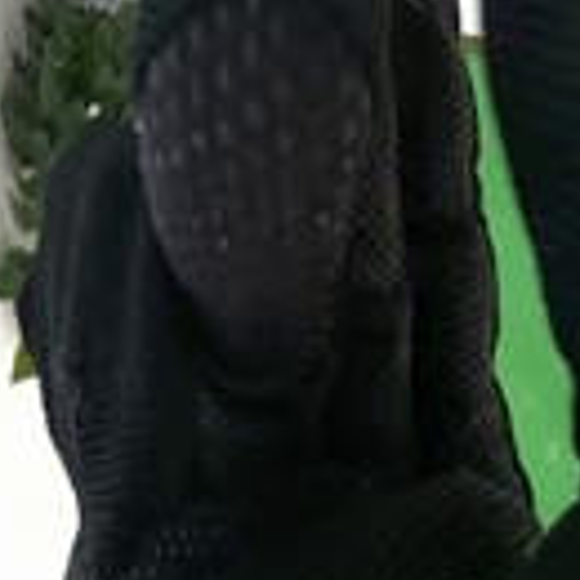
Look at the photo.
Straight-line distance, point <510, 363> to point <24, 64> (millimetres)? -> 2623 millimetres
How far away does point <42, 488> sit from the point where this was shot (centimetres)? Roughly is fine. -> 290 centimetres
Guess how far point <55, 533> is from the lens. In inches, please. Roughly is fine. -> 117 inches
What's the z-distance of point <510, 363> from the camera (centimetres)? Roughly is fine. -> 106 centimetres
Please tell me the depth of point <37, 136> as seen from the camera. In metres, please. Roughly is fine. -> 2.66 metres
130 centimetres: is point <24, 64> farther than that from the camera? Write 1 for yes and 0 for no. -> 1
